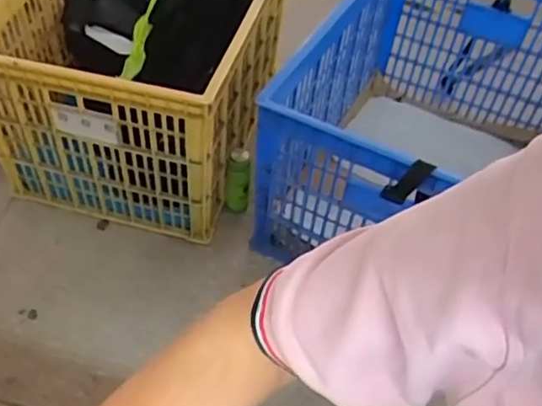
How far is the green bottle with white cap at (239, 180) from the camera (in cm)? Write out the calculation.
Endpoints: (240, 148), (235, 213)
Physical size: about 19.0 cm
Size in pixels = sqrt((240 - 235)^2 + (213 - 148)^2) = 65 px
Focal length: about 610 px
Depth = focal length * physical size / size in pixels = 610 * 19.0 / 65 = 178.3 cm
